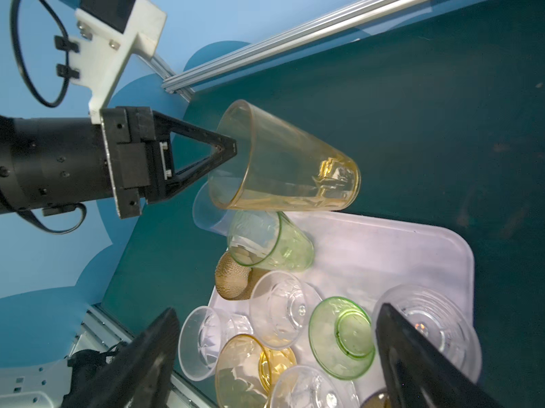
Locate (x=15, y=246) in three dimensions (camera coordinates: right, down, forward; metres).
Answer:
(-0.613, 0.093, 0.554)

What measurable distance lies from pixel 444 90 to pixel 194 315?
52.9cm

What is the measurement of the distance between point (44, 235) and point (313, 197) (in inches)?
28.46

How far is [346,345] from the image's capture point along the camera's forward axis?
1.055ft

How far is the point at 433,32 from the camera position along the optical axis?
41.9 cm

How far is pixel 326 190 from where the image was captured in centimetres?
23.8

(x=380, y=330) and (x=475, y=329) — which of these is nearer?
(x=380, y=330)

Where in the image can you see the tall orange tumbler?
[290, 169]

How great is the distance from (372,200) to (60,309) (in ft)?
2.695

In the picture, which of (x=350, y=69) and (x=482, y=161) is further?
(x=350, y=69)

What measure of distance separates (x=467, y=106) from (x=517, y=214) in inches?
6.64

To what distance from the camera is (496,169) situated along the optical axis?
0.992 ft

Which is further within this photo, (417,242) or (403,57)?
(403,57)

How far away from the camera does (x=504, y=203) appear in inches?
11.32

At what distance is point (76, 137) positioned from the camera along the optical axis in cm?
15.5

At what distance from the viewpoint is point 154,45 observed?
0.175 meters

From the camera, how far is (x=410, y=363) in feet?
0.254

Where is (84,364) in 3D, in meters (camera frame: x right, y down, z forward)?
(-0.304, 0.241, 0.388)
